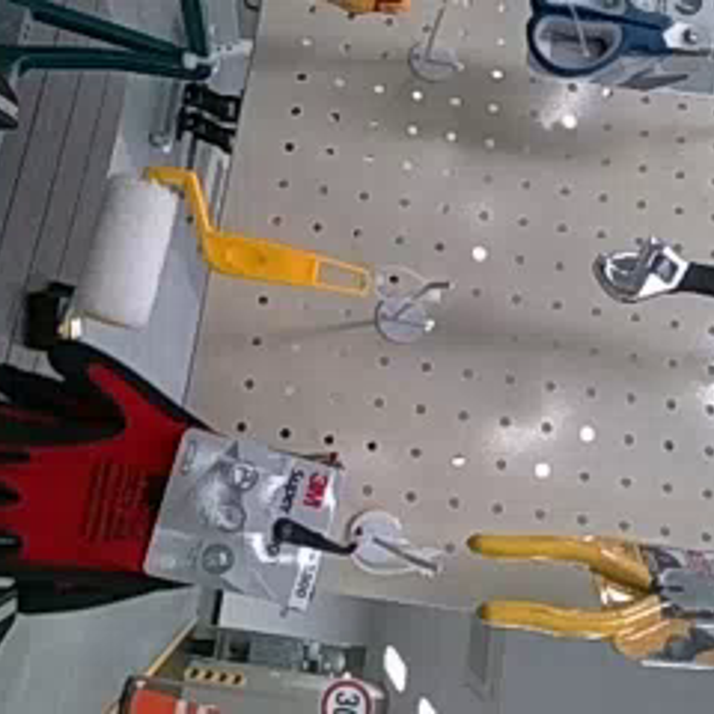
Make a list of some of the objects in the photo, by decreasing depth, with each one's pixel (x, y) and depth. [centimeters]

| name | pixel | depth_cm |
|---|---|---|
| metal pegboard hook | [435, 63] | 48.0 |
| metal pegboard hook | [406, 319] | 43.8 |
| metal pegboard hook | [394, 531] | 41.0 |
| yellow paint roller | [120, 281] | 34.1 |

